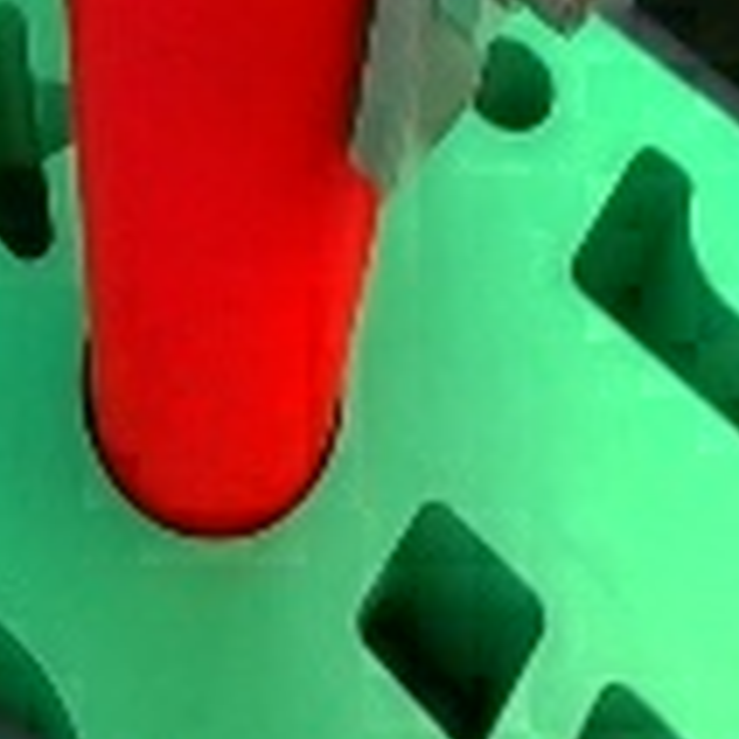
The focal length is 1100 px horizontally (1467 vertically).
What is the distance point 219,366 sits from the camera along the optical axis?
0.165 meters

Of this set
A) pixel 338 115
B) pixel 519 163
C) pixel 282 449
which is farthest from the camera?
pixel 519 163

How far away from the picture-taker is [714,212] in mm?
255

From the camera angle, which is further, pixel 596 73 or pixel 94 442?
pixel 596 73

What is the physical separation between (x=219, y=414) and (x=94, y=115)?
0.158ft

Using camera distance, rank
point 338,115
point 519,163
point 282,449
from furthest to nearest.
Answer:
point 519,163, point 282,449, point 338,115

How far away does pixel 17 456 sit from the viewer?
20.4 cm

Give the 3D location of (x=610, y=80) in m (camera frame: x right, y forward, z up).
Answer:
(0.056, 0.265, 0.051)

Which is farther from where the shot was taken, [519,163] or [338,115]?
[519,163]

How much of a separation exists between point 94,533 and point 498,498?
77 mm

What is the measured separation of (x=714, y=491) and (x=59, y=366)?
0.423ft

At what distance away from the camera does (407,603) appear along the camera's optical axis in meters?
0.245

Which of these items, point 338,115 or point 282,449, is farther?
point 282,449

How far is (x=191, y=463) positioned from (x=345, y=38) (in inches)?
3.06

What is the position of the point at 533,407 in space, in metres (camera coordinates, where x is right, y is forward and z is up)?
(0.032, 0.229, -0.005)

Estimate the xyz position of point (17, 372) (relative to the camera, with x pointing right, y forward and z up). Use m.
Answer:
(-0.069, 0.210, -0.001)

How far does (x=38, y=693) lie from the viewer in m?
0.205

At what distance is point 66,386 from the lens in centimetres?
21.1

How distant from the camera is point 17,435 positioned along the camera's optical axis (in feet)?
0.675

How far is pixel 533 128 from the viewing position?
0.273 metres

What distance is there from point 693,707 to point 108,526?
10.7cm

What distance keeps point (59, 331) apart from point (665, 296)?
0.137 meters

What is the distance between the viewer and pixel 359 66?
131mm
